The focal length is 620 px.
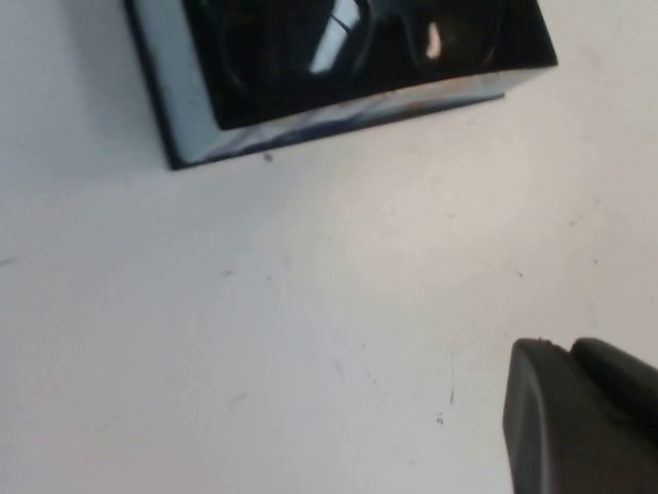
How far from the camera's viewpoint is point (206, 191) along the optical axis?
23.0cm

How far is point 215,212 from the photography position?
0.753ft

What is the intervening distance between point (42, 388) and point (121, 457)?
33mm

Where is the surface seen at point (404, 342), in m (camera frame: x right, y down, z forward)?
(0.032, 0.035, 0.251)

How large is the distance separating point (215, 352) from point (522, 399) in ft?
0.43

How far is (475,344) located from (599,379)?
174 millimetres

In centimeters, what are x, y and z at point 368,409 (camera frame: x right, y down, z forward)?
(1.7, 5.9, 23.9)

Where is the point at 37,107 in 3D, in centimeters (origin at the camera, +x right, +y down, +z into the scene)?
(-10.0, -5.1, 21.8)

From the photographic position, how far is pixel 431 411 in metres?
0.25

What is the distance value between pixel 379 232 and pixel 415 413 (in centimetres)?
7.4

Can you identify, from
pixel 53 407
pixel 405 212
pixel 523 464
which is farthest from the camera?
pixel 405 212

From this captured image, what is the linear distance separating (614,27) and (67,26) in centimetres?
27.6

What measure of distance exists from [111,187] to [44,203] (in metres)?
0.02

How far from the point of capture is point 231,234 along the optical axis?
230 millimetres

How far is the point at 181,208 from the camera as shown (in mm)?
225

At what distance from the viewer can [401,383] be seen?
0.811ft

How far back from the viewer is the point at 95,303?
0.20 meters

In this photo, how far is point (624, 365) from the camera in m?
0.10

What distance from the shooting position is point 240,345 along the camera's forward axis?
223mm

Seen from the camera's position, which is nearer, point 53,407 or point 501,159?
point 53,407

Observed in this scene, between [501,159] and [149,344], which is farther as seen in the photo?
[501,159]

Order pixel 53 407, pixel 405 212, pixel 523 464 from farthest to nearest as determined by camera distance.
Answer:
pixel 405 212
pixel 53 407
pixel 523 464
